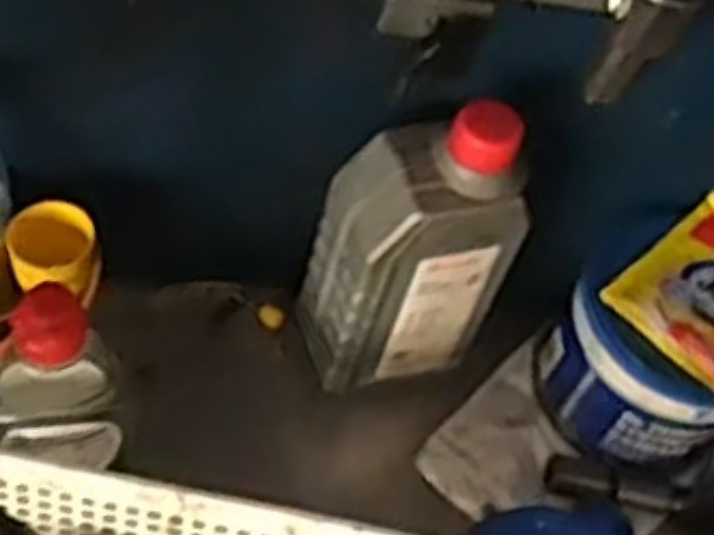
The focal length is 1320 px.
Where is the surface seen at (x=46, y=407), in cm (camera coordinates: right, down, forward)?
(-13.5, 6.1, 56.3)

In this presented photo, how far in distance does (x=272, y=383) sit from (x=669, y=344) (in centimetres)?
20.6

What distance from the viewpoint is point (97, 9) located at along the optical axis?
570mm

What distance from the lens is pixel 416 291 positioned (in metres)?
0.624

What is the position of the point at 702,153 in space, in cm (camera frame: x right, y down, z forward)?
(16.7, -5.6, 66.4)

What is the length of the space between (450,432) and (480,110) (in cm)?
19.2

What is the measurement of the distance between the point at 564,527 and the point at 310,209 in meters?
0.197

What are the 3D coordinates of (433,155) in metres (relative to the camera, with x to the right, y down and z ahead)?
(0.034, -0.050, 0.596)

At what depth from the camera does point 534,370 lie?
71.8cm

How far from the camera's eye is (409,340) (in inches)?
26.03

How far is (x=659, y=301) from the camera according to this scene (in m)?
0.645

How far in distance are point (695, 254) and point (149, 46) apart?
0.288 metres

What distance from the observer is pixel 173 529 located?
1.894ft

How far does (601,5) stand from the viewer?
545mm

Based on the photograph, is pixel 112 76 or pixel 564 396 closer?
pixel 112 76

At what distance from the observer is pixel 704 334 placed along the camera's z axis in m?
0.639

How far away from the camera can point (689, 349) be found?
0.634 metres

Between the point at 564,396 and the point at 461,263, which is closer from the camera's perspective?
the point at 461,263

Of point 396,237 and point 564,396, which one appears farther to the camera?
point 564,396

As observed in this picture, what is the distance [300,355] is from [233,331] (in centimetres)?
3.8

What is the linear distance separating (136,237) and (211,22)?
0.503ft
